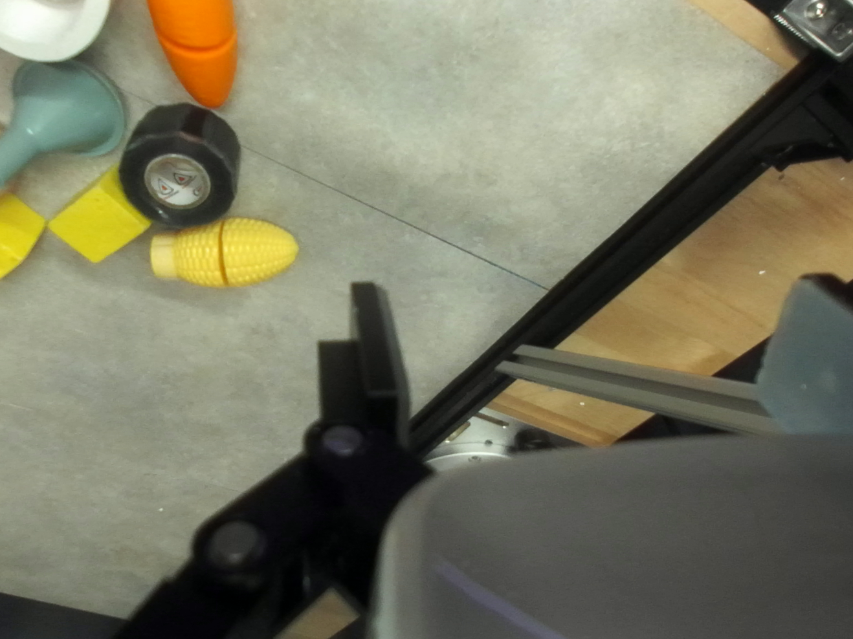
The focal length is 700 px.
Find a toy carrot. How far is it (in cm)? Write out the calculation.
Position in the image: (194, 24)
Edge pixels: (155, 32), (234, 16)
Span in pixels = √((234 − 155)² + (32 − 16)²) = 81 px
Actual span ≈ 3.3 cm
Depth = focal length × actual span / span in pixels = 700 × 3.3 / 81 = 28.5 cm
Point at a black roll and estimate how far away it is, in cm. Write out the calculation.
Position in the image: (181, 164)
Edge pixels: (124, 150), (236, 180)
Span in pixels = √((236 − 124)² + (180 − 150)²) = 116 px
Actual span ≈ 5.3 cm
Depth = focal length × actual span / span in pixels = 700 × 5.3 / 116 = 32.0 cm
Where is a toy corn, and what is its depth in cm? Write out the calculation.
Position in the image: (226, 252)
Edge pixels: (150, 252), (298, 252)
Span in pixels = 298 − 150 = 148 px
Actual span ≈ 7.9 cm
Depth = focal length × actual span / span in pixels = 700 × 7.9 / 148 = 37.4 cm
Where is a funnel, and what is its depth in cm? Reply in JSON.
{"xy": [56, 114], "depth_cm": 32.0}
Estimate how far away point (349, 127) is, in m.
0.345
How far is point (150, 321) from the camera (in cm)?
44.5
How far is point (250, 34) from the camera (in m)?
0.315
